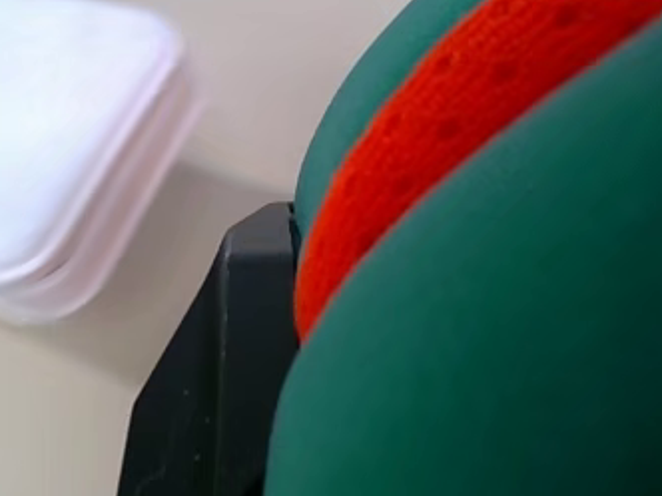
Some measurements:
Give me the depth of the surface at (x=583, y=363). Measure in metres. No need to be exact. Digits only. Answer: 0.05
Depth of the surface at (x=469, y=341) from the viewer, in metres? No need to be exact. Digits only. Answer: 0.05
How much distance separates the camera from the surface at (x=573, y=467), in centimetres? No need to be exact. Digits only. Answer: 5
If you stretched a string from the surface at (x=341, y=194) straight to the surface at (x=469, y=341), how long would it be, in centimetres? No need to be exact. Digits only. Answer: 2
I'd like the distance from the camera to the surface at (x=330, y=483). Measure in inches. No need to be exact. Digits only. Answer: 2
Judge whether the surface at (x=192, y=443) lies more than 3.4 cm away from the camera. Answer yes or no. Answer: yes
